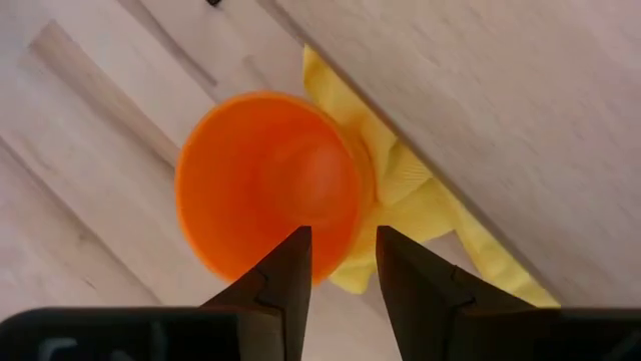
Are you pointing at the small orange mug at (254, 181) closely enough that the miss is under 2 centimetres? no
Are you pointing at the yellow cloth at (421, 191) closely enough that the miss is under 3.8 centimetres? no
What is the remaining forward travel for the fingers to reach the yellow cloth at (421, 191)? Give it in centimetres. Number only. 8.6
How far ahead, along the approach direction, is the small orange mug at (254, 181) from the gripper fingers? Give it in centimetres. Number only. 8.2
